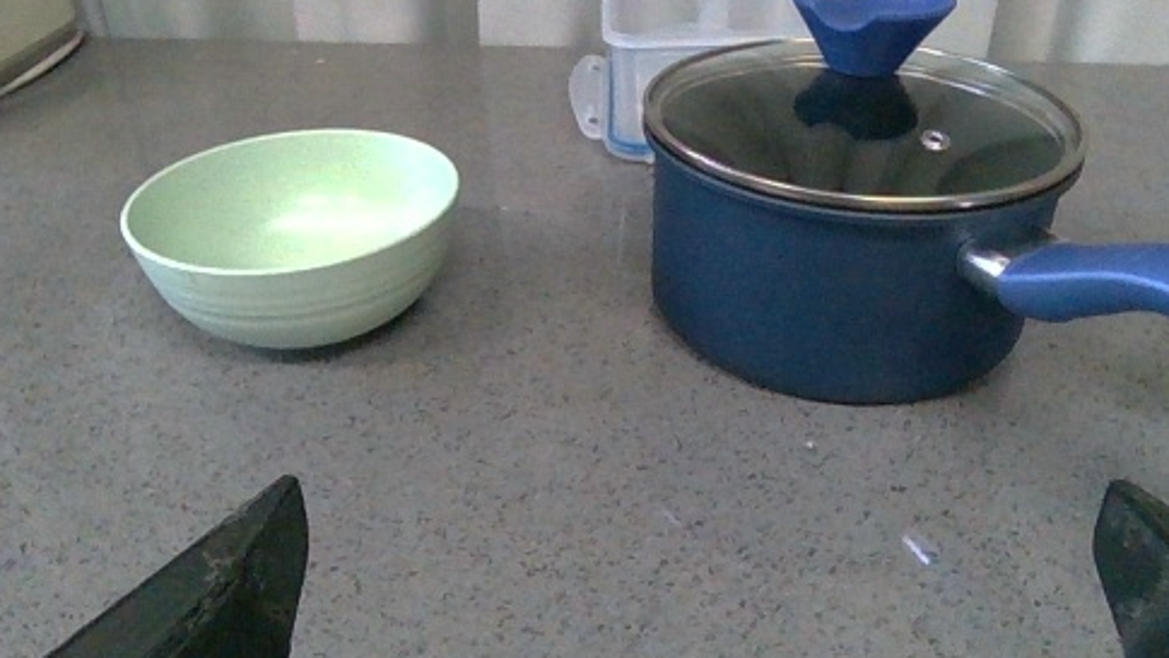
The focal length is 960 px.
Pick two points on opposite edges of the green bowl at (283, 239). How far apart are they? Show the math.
Physical size ≈ 12.0 cm
Edges: (126, 239), (447, 239)
Size in pixels = 447 - 126 = 321 px
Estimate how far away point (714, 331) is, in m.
0.37
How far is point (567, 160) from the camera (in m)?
0.55
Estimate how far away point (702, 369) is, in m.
0.38
